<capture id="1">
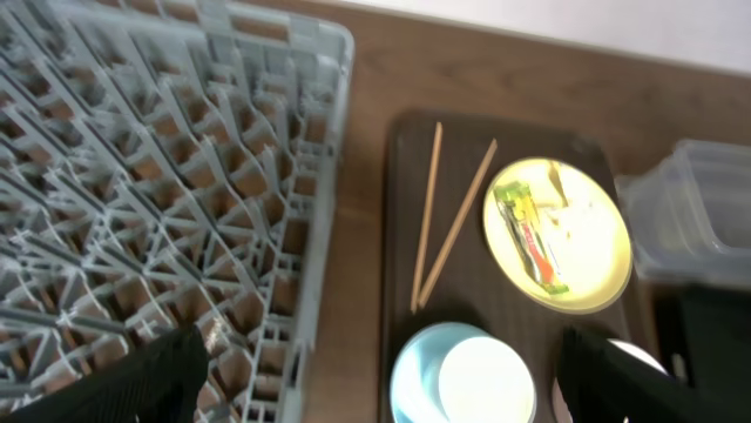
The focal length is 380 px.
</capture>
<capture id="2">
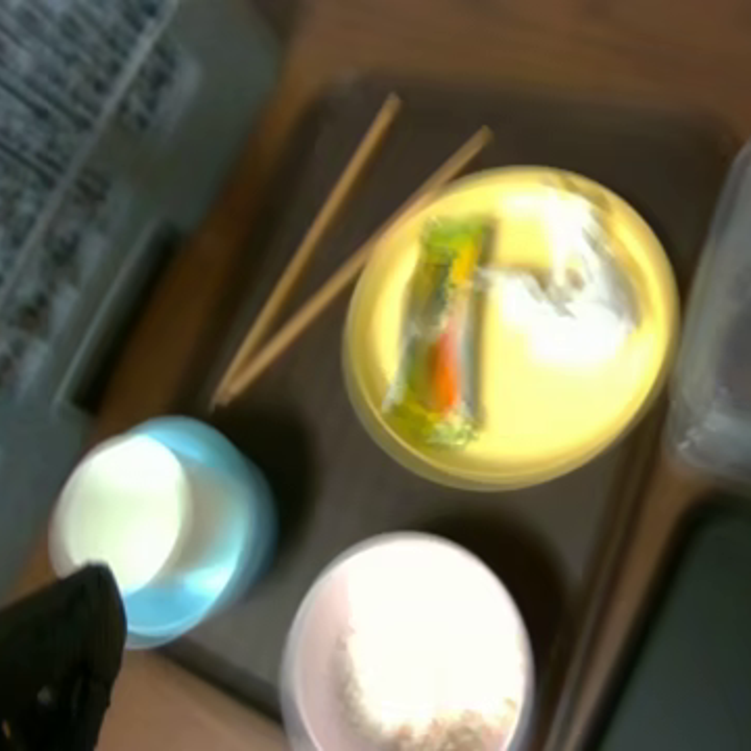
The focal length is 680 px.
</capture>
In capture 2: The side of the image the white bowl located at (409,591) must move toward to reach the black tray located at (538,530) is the right.
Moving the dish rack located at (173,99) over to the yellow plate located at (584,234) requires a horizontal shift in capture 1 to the right.
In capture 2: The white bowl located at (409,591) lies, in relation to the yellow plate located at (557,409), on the left side of it in the image.
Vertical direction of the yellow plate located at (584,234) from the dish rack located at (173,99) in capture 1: down
